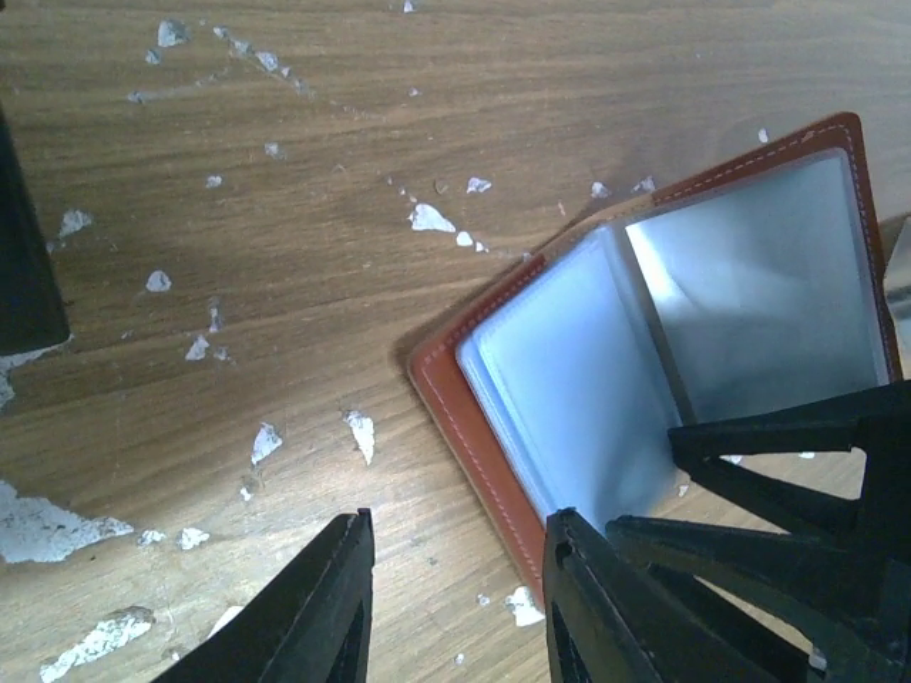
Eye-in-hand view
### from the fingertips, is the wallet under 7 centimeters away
Nope

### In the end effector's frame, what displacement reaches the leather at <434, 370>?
0.6 centimeters left, 0.3 centimeters up and 5.8 centimeters forward

